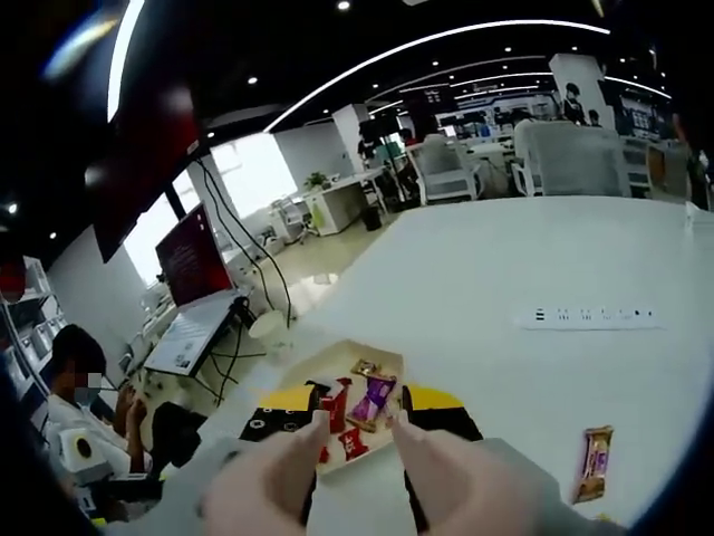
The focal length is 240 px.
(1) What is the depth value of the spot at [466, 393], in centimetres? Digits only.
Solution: 24.5
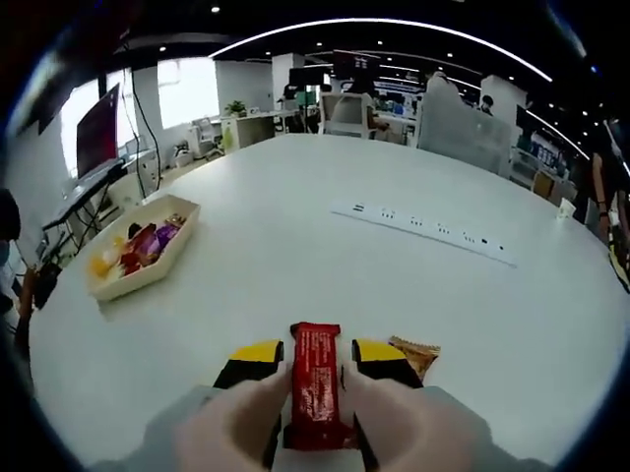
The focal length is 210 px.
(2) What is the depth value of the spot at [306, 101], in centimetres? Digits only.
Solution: 300.2
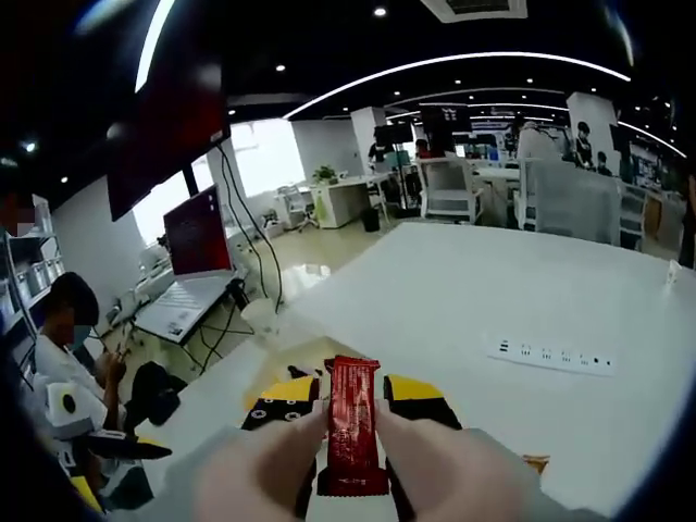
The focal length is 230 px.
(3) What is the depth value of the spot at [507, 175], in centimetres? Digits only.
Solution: 194.2
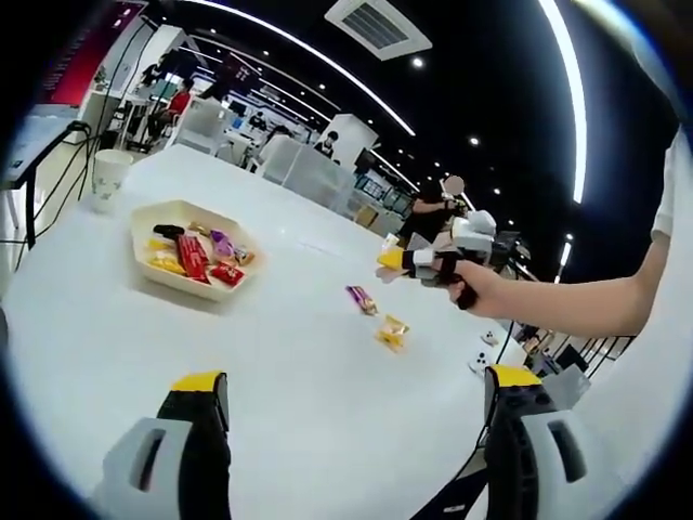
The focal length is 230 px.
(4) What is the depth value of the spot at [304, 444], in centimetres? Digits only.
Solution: 15.2
